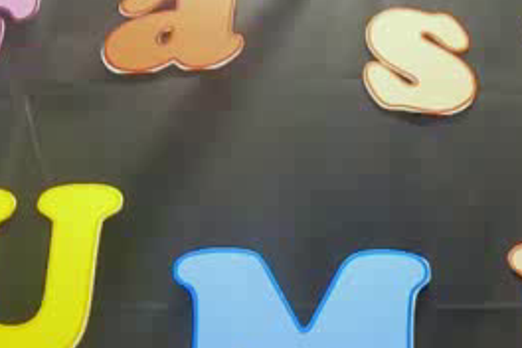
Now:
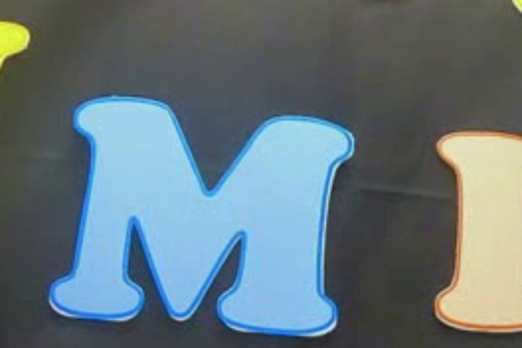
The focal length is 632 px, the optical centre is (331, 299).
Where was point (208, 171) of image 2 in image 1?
[301, 309]
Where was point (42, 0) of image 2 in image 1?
[127, 160]
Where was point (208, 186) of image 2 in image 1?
[303, 324]
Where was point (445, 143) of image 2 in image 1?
[515, 255]
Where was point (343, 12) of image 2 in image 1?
[402, 140]
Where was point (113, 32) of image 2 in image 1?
[197, 185]
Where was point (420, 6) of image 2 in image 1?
[472, 122]
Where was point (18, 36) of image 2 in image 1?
[112, 197]
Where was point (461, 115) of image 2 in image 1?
out of view
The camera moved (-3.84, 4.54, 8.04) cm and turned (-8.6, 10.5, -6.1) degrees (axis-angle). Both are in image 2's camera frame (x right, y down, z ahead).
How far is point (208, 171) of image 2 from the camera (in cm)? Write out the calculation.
In image 1: (301, 309)
Lens distortion: too large to triangulate
Depth ≈ 70.1 cm
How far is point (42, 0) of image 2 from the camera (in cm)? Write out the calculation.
In image 1: (127, 160)
Lens distortion: too large to triangulate
Depth ≈ 65.9 cm
